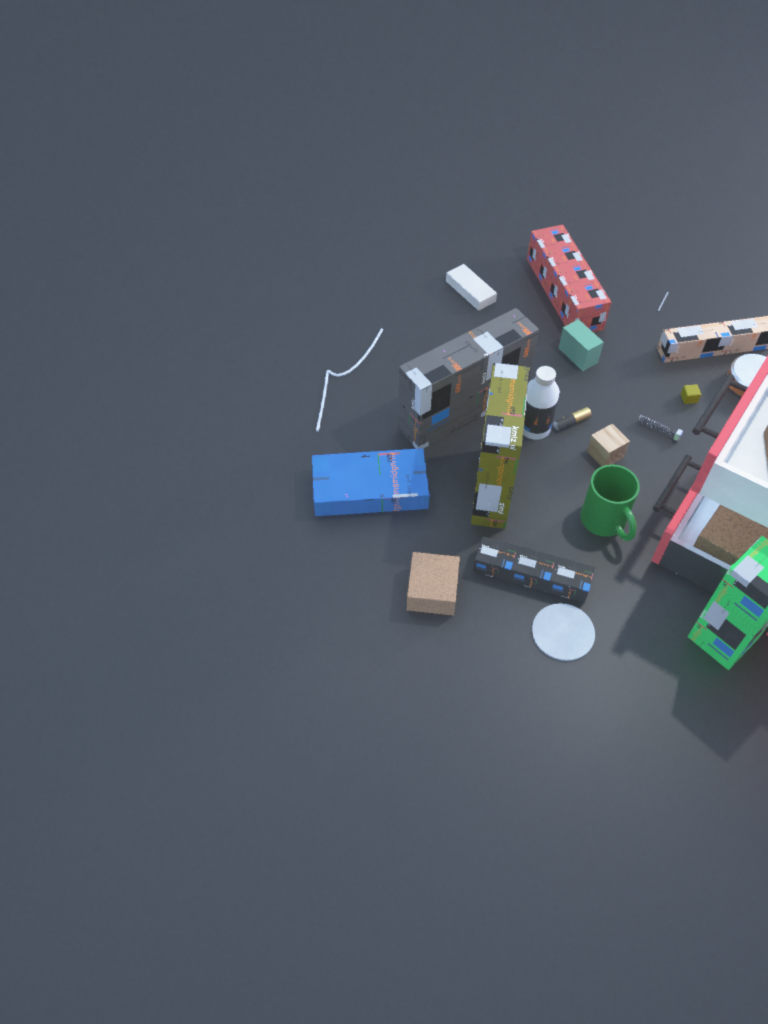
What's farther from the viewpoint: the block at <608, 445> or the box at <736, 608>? block
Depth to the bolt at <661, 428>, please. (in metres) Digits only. 1.53
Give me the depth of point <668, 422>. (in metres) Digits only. 1.55
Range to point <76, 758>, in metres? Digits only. 1.23
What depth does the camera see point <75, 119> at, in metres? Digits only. 2.04
